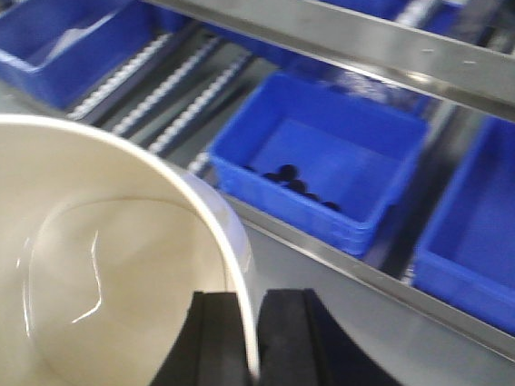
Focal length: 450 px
The real width of the crate is roughly 17 inches.
From the lens, the white bin is about 8 inches away.
The distance separating the crate and the white bin is roughly 40 inches.
